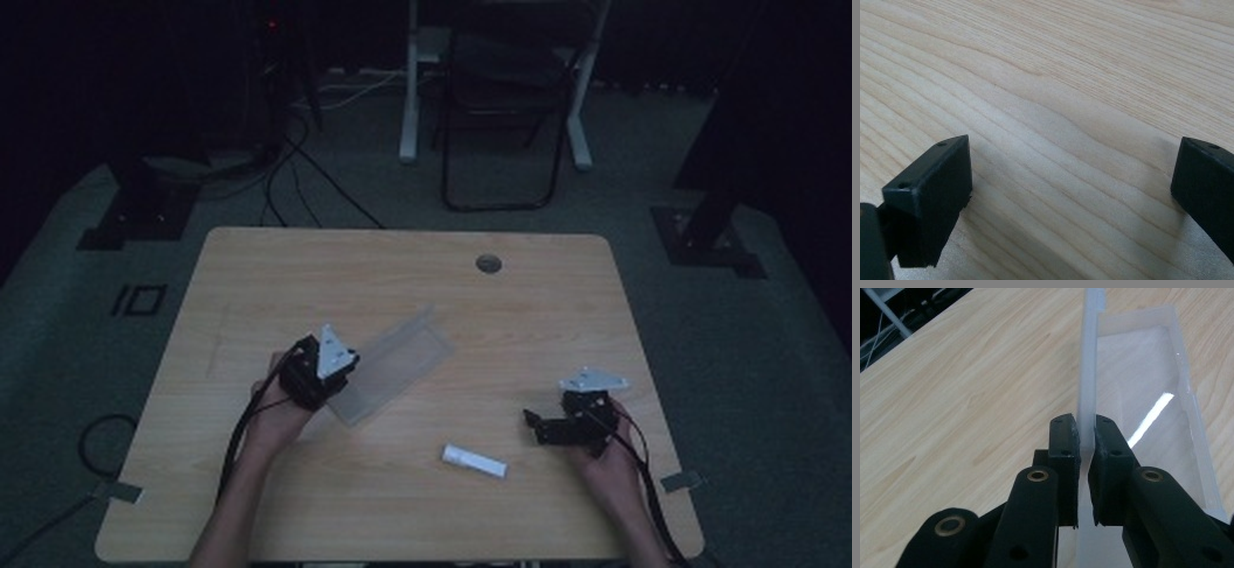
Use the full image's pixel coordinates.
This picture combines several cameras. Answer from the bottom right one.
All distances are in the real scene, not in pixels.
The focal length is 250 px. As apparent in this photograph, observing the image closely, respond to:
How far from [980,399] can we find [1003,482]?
0.306ft

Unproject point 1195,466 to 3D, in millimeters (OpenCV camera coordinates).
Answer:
(92, 24, 153)

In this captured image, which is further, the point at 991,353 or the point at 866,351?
the point at 866,351

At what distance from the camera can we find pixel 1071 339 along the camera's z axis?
9.85 inches

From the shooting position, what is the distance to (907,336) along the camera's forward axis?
1564mm

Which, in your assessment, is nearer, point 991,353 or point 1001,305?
point 991,353

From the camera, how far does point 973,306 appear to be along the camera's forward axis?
34.8 cm

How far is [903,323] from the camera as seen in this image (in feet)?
5.253

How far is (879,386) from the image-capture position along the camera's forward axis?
31.4 cm

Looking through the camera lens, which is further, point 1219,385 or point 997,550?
point 1219,385

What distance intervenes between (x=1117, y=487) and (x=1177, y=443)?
108mm

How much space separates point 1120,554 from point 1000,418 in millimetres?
143

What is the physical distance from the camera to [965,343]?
0.305 metres

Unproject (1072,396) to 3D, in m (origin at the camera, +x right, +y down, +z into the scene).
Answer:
(0.021, -0.027, 0.212)

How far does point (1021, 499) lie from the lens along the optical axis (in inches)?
2.51

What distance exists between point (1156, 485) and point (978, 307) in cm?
34.9

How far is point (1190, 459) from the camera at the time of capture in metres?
0.156
